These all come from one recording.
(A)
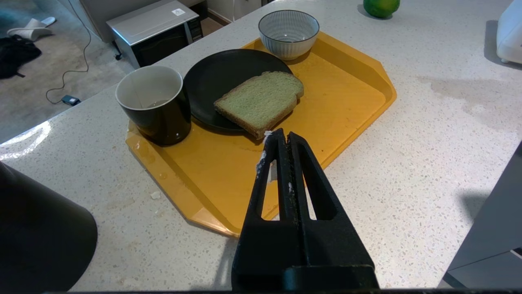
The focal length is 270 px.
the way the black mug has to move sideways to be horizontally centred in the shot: right.
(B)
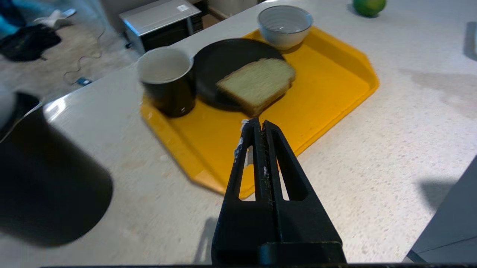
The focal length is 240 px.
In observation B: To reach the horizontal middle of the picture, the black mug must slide right.
